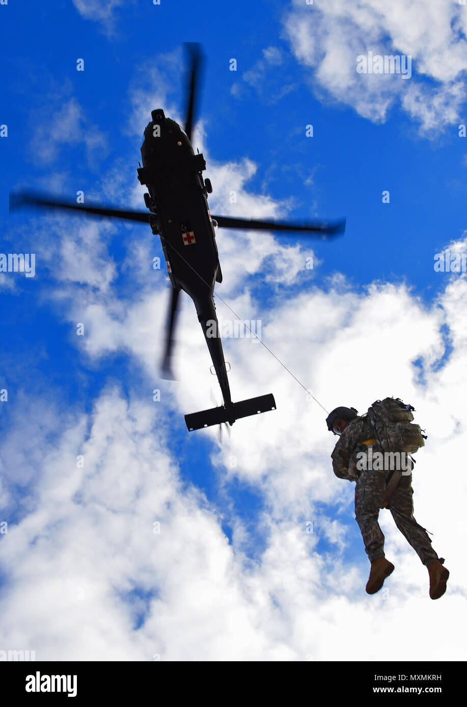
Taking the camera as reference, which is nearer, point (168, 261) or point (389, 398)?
point (389, 398)

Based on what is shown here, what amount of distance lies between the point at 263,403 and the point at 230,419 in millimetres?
966

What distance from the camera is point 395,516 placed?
6.31 meters

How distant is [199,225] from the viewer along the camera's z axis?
32.8 feet

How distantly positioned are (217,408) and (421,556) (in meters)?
5.78

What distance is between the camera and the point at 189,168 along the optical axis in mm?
9812

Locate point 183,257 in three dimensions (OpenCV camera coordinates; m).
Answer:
(-1.21, -2.30, 10.23)

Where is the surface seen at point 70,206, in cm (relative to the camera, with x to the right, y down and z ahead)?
(-376, -339, 984)

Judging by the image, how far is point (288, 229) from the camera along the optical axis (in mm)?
10195

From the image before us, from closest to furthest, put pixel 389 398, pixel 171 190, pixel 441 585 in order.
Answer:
pixel 441 585 → pixel 389 398 → pixel 171 190

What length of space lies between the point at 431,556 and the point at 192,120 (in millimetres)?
9963

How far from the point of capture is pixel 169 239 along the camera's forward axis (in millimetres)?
10062

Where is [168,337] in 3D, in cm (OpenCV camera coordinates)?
(-168, -42, 1106)

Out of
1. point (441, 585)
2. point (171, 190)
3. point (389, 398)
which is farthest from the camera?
point (171, 190)

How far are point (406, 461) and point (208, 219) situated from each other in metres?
6.91

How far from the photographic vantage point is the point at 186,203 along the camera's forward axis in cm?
988

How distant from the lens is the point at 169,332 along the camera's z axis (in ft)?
36.3

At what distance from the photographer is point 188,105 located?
9.82m

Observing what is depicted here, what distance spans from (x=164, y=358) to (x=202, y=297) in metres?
1.87

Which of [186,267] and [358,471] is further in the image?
[186,267]

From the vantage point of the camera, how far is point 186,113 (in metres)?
9.95

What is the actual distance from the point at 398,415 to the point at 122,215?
7866 millimetres
